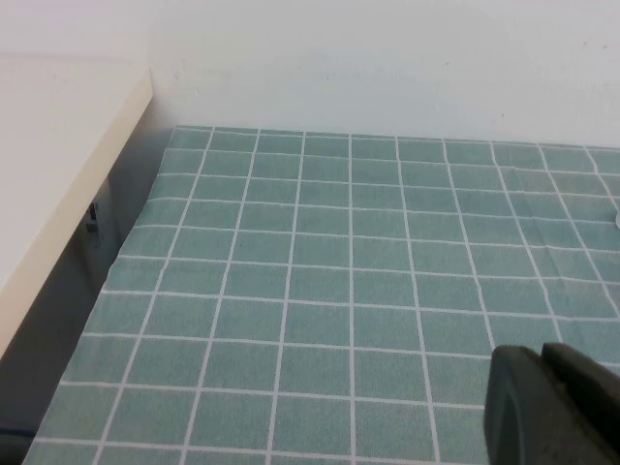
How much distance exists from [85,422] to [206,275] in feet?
0.46

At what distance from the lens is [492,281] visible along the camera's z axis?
453 millimetres

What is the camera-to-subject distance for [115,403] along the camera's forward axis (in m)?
0.36

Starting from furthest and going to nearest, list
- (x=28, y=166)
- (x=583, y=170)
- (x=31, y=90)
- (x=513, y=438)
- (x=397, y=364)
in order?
(x=583, y=170) > (x=31, y=90) > (x=28, y=166) > (x=397, y=364) > (x=513, y=438)

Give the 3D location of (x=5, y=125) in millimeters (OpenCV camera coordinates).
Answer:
(-253, -94, 491)

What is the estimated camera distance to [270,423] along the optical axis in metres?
0.35

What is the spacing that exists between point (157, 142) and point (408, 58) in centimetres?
28.0

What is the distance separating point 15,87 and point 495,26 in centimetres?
44.8

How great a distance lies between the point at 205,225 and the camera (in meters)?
0.50

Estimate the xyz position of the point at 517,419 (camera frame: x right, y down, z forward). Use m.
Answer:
(0.031, 0.027, 0.090)

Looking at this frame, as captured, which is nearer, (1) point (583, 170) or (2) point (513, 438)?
(2) point (513, 438)

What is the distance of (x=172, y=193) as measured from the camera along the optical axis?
53.0 cm

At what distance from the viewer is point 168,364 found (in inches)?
14.96

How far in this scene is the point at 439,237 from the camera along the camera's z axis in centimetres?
49.4

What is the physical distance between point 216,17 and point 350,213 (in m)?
0.23

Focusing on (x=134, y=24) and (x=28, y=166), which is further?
(x=134, y=24)

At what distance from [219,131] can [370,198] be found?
0.19m

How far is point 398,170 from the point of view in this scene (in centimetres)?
57.4

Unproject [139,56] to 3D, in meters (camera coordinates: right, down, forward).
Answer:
(-0.171, -0.181, 0.589)

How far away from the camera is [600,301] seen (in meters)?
0.44

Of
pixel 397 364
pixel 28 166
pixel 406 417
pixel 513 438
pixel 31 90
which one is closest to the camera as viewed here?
pixel 513 438

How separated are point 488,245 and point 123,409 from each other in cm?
30.7
